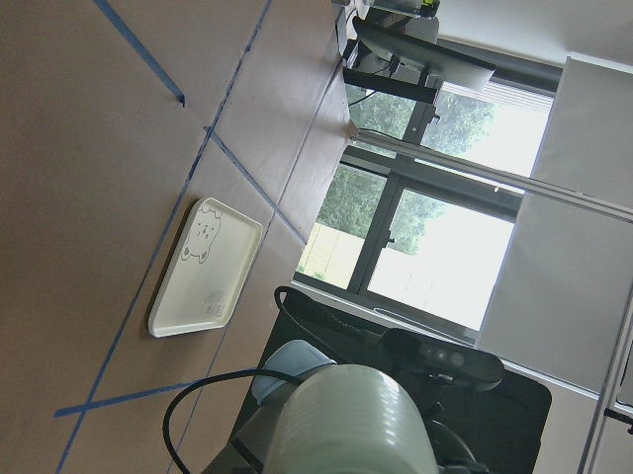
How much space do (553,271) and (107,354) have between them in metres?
2.104

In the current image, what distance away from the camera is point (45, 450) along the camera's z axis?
52.9 cm

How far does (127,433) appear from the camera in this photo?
709mm

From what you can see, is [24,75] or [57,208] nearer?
[24,75]

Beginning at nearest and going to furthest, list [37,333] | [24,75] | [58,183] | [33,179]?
[24,75] < [33,179] < [58,183] < [37,333]

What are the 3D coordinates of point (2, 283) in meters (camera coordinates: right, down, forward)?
(-0.272, 0.038, 0.396)

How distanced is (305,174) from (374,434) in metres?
1.034

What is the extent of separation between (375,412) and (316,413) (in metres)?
0.020

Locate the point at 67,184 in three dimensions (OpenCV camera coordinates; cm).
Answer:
(-23.3, -5.2, 42.9)

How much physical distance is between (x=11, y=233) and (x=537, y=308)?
2.211m

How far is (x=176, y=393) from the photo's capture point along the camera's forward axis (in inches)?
33.19

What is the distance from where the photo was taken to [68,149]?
416mm

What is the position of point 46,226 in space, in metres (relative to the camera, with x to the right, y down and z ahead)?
(-0.248, -0.012, 0.422)

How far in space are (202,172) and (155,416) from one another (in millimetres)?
433

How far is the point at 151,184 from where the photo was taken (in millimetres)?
554

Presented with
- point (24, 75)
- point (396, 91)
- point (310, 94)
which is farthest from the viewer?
point (396, 91)

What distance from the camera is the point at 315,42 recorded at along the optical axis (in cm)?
91.1

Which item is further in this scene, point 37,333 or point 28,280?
point 37,333

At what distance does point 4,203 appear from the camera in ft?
1.220

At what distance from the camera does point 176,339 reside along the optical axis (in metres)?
0.765

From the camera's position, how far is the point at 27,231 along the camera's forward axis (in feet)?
1.323

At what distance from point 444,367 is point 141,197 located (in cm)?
39.2

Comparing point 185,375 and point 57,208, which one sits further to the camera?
point 185,375
